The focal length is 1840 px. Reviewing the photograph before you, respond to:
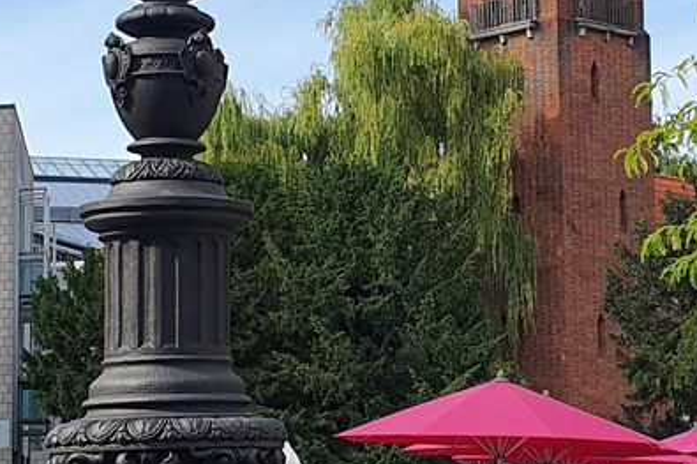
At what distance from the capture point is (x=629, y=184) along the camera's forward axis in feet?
180

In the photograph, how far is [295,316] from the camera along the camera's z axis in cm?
3626

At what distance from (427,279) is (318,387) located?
369cm

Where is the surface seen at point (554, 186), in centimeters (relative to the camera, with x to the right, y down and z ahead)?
(594, -132, 5308)

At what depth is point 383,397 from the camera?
3588cm

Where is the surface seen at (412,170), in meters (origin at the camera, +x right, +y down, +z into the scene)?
(1.58, -1.53, 45.77)

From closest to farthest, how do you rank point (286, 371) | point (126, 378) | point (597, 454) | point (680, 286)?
point (126, 378) → point (597, 454) → point (286, 371) → point (680, 286)

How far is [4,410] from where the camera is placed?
42548 mm

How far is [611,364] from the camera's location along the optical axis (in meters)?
53.4

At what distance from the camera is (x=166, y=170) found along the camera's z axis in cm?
621

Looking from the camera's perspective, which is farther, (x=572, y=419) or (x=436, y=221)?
(x=436, y=221)

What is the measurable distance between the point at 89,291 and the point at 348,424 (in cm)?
654

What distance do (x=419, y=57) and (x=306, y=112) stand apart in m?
3.14

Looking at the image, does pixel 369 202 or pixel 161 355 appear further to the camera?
pixel 369 202

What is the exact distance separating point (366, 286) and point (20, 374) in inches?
405

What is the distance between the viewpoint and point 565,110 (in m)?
53.6

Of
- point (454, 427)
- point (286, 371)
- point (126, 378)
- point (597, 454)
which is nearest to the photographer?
point (126, 378)

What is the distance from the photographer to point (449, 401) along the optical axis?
1627 centimetres

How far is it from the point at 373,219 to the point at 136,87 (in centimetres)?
3177

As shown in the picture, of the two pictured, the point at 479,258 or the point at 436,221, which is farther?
the point at 479,258

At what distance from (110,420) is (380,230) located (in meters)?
32.1

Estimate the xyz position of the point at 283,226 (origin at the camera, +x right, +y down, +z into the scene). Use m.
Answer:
(-1.40, -0.11, 39.43)

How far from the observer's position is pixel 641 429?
47.7 metres
